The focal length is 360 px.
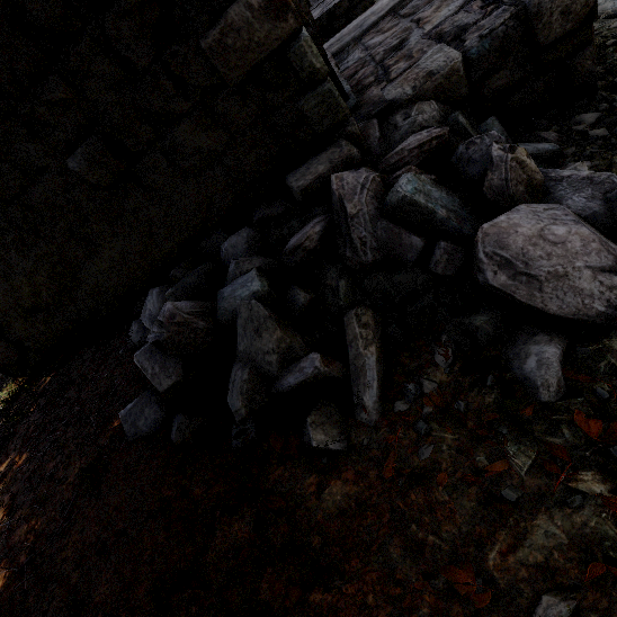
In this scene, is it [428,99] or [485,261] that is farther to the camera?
[428,99]

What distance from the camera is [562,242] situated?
77.4 inches

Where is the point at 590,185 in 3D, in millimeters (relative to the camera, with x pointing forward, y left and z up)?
(2433, -1993, 870)

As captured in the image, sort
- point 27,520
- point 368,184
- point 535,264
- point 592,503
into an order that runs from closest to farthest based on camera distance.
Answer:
point 592,503, point 535,264, point 368,184, point 27,520

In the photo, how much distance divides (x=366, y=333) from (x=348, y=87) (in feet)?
11.1

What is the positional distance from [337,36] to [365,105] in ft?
9.82

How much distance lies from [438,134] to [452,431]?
8.26 feet

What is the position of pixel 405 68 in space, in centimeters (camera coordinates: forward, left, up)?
(381, -105, 258)

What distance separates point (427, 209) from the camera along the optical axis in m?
2.53

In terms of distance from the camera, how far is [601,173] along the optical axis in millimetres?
2464

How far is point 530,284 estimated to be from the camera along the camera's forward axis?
1.98 m

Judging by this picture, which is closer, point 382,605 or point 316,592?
point 382,605

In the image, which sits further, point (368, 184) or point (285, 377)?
point (368, 184)

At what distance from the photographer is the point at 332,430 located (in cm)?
209

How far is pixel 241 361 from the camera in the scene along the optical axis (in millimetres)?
2591

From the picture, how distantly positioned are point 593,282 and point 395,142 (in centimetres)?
227

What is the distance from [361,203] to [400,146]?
0.84 meters

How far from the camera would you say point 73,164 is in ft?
11.0

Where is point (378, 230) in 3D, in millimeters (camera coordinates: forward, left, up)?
(2640, -528, 580)

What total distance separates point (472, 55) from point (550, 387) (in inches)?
128

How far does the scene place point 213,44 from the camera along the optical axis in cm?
279

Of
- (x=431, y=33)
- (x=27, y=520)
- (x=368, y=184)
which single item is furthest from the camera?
(x=431, y=33)

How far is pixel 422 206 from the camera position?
2.53m
